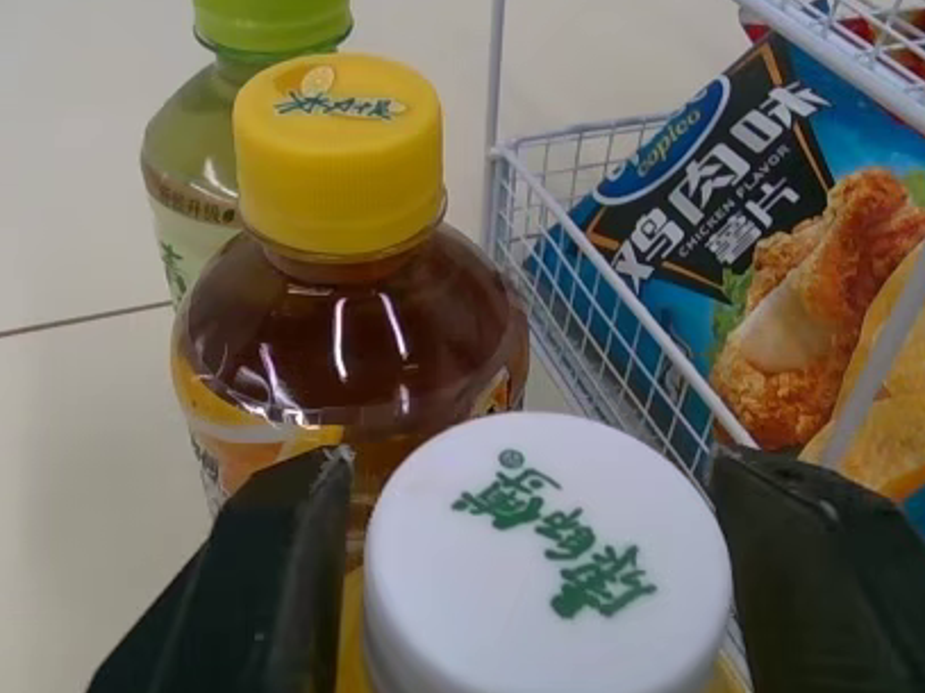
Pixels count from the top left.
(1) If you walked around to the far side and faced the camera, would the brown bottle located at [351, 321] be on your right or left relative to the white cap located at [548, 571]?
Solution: right
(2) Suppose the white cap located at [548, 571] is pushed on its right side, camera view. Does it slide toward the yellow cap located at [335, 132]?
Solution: yes
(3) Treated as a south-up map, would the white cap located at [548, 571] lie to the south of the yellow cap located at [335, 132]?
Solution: no
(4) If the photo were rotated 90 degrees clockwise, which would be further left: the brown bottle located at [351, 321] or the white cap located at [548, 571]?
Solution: the white cap
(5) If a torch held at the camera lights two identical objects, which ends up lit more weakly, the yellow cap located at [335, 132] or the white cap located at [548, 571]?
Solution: the yellow cap
